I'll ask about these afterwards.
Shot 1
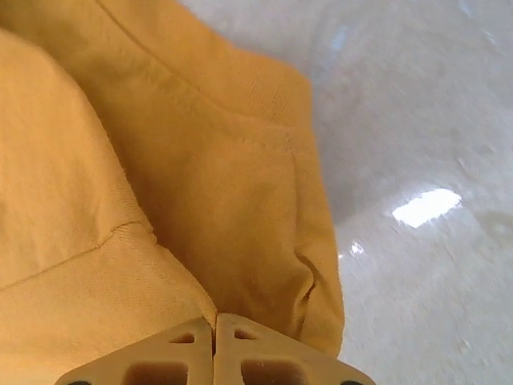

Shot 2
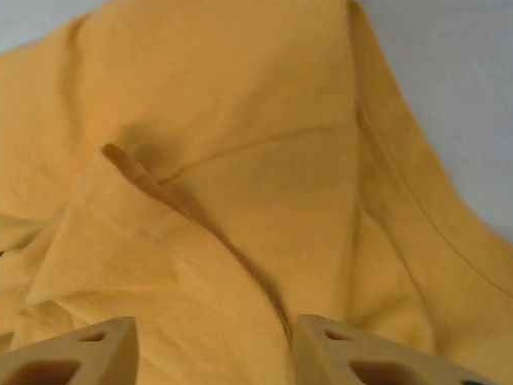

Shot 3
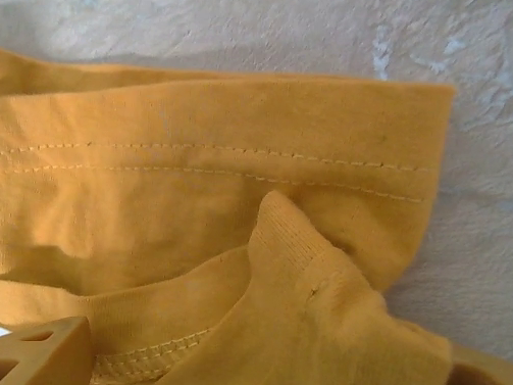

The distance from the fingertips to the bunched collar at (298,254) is 0.029 meters.
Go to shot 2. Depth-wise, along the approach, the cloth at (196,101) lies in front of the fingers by 0.124 meters.
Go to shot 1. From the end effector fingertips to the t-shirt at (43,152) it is 0.078 meters.
